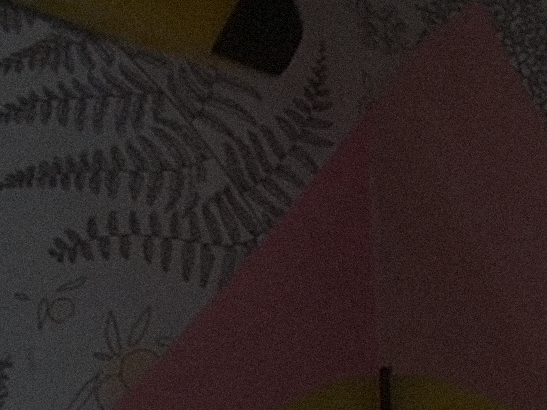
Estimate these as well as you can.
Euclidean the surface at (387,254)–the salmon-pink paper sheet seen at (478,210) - 3.2 centimetres
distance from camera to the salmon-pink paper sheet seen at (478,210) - 23.8 centimetres
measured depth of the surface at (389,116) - 24.5 centimetres
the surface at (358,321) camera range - 22.2 centimetres
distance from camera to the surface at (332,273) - 22.7 centimetres
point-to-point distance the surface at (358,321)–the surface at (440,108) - 7.1 centimetres
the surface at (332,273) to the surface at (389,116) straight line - 5.2 centimetres
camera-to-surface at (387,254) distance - 22.7 centimetres
